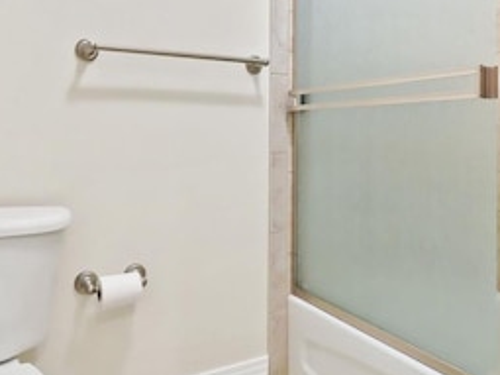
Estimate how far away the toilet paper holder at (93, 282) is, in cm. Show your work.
Edge pixels: (73, 287), (147, 275)
Physical size ≈ 20.3 cm
Size in the image = √((147 − 73)² + (287 − 275)²) = 75 px
Focal length ≈ 460 px
Distance from the camera = focal length × physical size / size in the image = 460 × 20.3 / 75 = 124.5 cm
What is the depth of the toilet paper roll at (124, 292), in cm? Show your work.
Edge pixels: (100, 289), (144, 289)
Physical size ≈ 11.7 cm
Size in the image = 144 − 100 = 44 px
Distance from the camera = focal length × physical size / size in the image = 460 × 11.7 / 44 = 122.3 cm
